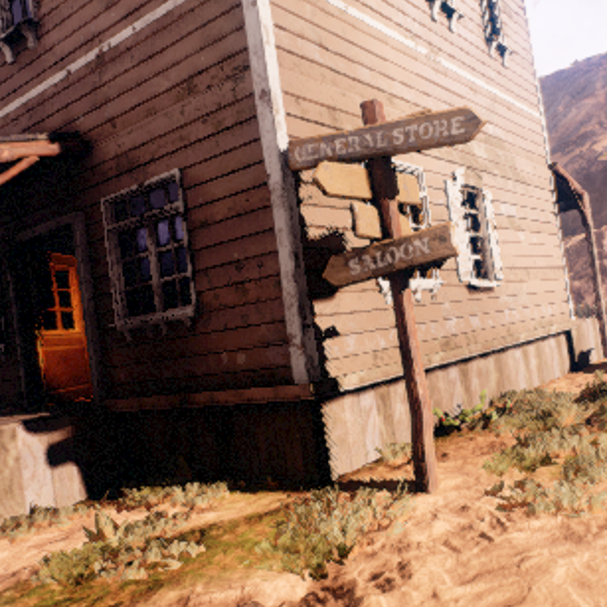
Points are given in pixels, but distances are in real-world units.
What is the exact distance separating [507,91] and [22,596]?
10073mm

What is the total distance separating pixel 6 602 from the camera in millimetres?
4319

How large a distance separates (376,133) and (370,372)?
7.86ft

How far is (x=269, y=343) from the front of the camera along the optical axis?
6015 mm

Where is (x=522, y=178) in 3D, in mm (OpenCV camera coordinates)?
(3852, -2159, 10752)

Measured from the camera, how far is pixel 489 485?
4.96 metres

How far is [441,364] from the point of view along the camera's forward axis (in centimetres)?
790

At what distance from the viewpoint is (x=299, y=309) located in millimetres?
5755

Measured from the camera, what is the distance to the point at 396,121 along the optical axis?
5.05m

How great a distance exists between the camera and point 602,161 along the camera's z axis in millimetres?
29383

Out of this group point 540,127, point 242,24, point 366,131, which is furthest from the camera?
point 540,127

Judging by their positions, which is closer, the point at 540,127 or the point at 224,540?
the point at 224,540

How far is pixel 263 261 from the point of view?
19.8ft

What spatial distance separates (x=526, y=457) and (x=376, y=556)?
199 cm

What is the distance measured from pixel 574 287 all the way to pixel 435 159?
14885 millimetres

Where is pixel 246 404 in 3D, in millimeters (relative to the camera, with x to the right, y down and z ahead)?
(-542, 1006, 6328)

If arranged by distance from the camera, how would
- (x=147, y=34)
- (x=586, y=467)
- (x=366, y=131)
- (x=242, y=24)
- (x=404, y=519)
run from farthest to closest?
(x=147, y=34) → (x=242, y=24) → (x=366, y=131) → (x=586, y=467) → (x=404, y=519)

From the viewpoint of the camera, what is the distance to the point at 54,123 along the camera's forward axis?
819 cm

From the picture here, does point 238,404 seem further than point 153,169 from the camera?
No

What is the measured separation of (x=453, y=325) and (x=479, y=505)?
3.90 metres

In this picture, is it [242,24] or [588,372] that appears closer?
[242,24]

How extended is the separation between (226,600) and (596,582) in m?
2.03

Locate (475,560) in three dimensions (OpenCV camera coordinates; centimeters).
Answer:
(99, 147, 353)
